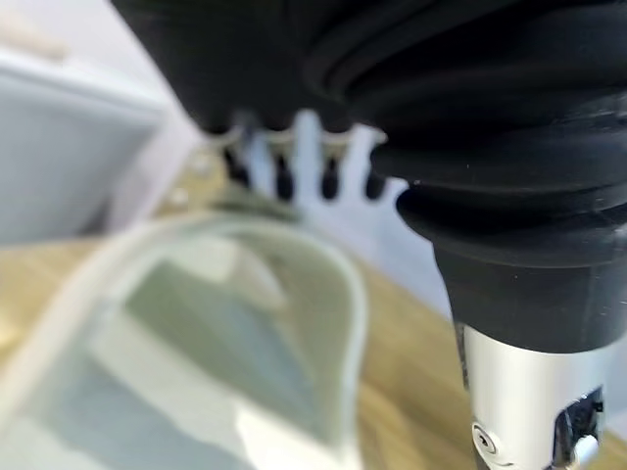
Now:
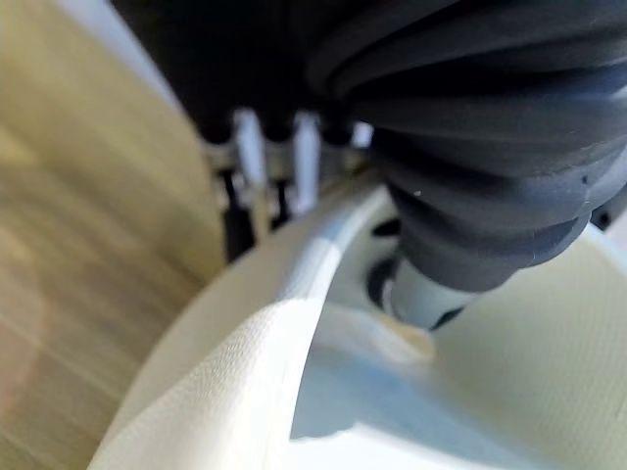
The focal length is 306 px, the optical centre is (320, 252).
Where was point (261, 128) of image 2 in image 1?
on the gripper
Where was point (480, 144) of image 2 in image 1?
on the gripper
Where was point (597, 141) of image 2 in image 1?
on the gripper
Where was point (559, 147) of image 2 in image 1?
on the gripper
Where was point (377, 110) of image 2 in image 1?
on the gripper
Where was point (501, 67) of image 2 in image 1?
on the gripper
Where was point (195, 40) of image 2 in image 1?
on the gripper
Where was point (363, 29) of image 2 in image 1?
on the gripper
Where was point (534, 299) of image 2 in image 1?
out of view
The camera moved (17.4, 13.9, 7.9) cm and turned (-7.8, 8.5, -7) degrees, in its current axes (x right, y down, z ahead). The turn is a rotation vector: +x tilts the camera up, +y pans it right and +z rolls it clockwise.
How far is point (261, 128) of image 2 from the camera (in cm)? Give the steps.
Match in image 1: it moves with the camera, so can't triangulate
Depth ≈ 10.9 cm
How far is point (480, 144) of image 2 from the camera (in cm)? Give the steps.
Match in image 1: it moves with the camera, so can't triangulate
Depth ≈ 6.2 cm
